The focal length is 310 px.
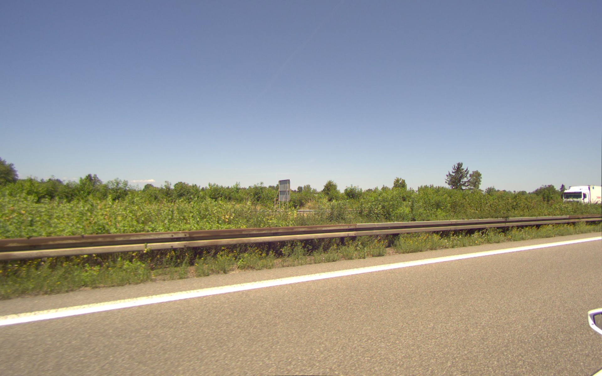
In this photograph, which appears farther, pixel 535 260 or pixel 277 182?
pixel 277 182

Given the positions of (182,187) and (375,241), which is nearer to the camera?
(375,241)

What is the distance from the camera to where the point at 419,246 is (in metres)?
8.10

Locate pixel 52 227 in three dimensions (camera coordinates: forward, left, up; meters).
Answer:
(4.86, 3.94, -0.56)

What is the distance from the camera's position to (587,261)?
6973 mm

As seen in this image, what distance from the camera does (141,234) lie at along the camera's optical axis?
525 cm

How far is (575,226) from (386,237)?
1049 centimetres

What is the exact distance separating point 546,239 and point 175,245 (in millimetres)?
11328

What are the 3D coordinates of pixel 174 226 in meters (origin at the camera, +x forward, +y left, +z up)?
(5.79, 2.42, -0.64)

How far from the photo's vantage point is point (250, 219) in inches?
287

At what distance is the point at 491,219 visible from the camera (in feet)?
35.8

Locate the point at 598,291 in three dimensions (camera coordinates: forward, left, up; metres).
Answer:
(4.85, -4.63, -1.53)

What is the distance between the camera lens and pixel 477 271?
5.87 metres

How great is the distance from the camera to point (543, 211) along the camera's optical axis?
41.9 ft

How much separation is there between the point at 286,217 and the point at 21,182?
93.1 ft

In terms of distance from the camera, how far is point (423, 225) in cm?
895

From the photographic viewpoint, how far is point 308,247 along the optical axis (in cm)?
732

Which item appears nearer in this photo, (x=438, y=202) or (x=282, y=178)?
(x=438, y=202)

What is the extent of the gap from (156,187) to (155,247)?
2963 cm

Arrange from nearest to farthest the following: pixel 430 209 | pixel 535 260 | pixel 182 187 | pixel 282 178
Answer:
1. pixel 535 260
2. pixel 430 209
3. pixel 282 178
4. pixel 182 187

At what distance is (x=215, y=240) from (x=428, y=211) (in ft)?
24.4

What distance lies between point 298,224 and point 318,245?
2.76 ft

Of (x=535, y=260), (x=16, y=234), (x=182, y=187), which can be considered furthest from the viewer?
(x=182, y=187)
